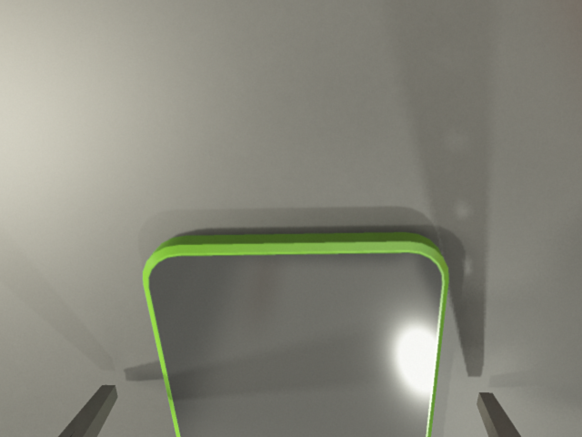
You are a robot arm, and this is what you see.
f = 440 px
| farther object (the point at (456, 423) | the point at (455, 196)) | point at (456, 423) |
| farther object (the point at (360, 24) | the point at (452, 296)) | point at (452, 296) |
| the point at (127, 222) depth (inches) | 4.4 |
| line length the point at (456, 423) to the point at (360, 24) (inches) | 4.6 |
